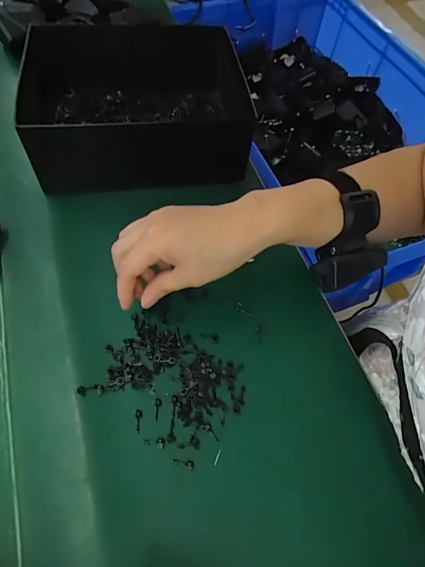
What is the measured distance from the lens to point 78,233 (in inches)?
15.29

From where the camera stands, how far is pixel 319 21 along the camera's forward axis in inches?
30.71

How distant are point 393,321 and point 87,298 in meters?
0.30

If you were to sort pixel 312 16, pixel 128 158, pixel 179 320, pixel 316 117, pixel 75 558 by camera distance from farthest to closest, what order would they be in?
pixel 312 16, pixel 316 117, pixel 128 158, pixel 179 320, pixel 75 558

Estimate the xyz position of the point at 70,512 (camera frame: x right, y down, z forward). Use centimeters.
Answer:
(-10.2, 16.4, 26.5)

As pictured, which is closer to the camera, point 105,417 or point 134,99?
point 105,417

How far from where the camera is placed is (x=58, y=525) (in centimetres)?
26.0

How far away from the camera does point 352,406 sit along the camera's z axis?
0.31 metres

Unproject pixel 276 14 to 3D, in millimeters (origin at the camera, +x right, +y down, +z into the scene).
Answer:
(132, -550, 755)

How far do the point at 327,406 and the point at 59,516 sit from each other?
22.2 cm

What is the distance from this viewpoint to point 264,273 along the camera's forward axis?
0.37 meters

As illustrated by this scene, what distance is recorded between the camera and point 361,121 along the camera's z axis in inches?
27.09

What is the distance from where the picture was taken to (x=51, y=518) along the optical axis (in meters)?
0.26

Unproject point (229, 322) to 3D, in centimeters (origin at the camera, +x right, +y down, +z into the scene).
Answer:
(1.6, 3.7, 35.2)

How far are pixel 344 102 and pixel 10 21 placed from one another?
1.838 ft

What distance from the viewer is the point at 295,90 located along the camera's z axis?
0.72 m

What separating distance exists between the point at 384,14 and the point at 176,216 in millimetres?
2020

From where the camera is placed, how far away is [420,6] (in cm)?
171.6

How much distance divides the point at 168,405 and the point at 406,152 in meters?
0.31

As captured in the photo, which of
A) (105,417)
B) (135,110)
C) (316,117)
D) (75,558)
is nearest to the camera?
(75,558)

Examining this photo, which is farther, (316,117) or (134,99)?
(316,117)

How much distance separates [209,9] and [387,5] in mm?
1569

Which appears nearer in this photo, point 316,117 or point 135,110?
point 135,110
